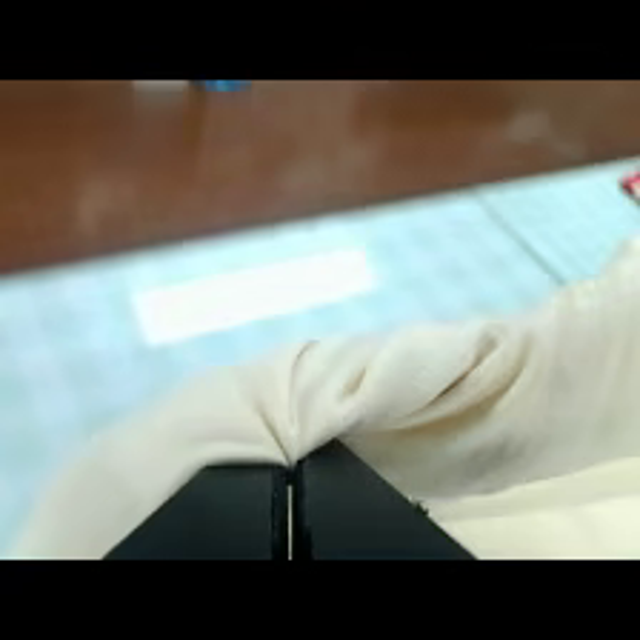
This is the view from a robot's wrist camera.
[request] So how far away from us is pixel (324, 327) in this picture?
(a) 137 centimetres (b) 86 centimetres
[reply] b
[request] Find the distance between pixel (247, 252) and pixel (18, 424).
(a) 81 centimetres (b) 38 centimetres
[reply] b
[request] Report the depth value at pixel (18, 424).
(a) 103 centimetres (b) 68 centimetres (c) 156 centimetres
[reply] b
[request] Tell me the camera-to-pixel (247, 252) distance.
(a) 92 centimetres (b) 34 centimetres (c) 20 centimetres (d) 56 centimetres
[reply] a
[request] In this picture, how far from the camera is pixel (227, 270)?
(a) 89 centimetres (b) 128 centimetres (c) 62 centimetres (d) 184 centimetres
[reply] a
